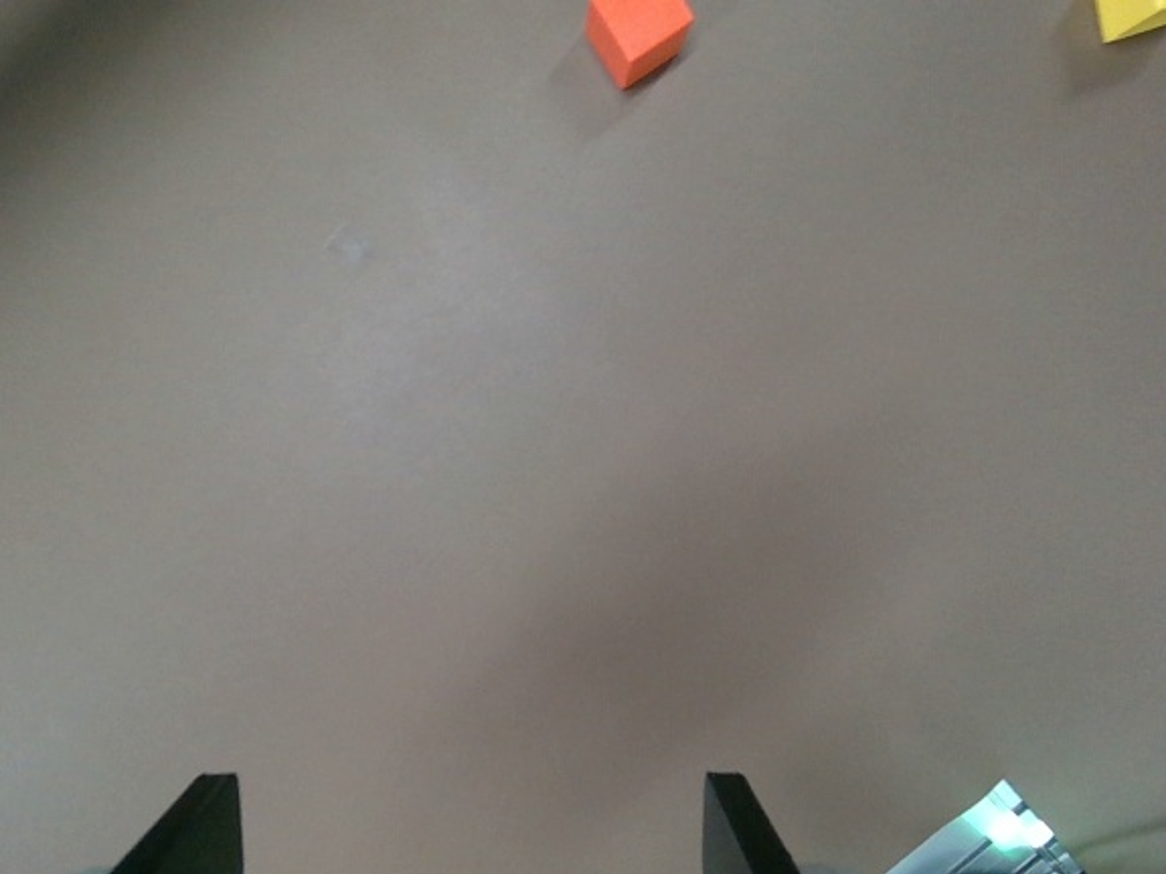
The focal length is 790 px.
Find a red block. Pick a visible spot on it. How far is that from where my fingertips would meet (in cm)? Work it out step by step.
Where the fingertips would meet: at (475, 790), depth: about 16.4 cm
Red block: at (636, 35), depth: about 50.2 cm
Ahead = object depth - fingertip depth = 50.2 - 16.4 = 33.8 cm
Right of the fingertips: about 8.3 cm
Down from the fingertips: about -35.8 cm
Distance = sqrt(ahead^2 + right^2 + down^2) = sqrt(33.8^2 + 8.3^2 + (-35.8)^2) = 49.9 cm
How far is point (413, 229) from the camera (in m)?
0.558
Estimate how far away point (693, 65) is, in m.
0.546
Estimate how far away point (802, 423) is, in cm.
57.7
